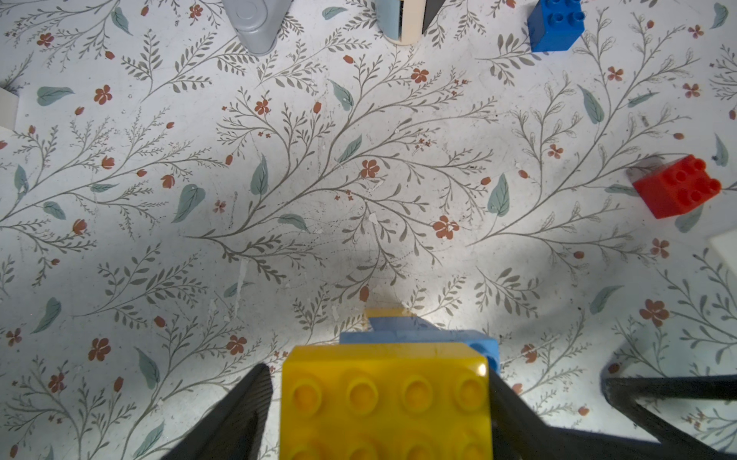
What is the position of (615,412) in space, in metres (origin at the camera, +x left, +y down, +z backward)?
(-0.176, 0.122, -0.183)

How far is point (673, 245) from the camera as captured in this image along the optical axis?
0.657 ft

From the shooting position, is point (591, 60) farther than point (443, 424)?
Yes

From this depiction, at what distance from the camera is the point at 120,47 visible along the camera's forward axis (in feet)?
0.769

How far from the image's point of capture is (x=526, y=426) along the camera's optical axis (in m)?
0.066

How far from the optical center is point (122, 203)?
0.213 m

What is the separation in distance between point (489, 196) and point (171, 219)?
259 millimetres

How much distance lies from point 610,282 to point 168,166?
364 mm

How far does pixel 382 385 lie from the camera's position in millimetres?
72

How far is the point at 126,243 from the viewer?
208 mm

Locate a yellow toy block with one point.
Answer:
(384, 399)

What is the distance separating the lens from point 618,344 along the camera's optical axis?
0.624 ft

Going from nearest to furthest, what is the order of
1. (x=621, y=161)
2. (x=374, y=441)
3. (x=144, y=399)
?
(x=374, y=441)
(x=144, y=399)
(x=621, y=161)

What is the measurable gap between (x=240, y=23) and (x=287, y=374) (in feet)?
0.805

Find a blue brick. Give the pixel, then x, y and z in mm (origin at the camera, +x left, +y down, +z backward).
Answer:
(556, 23), at (-150, -155, -207)

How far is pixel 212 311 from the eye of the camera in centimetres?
19.8

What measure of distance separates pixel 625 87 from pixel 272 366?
360 mm

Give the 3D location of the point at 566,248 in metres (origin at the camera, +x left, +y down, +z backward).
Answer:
(-0.155, 0.014, -0.201)
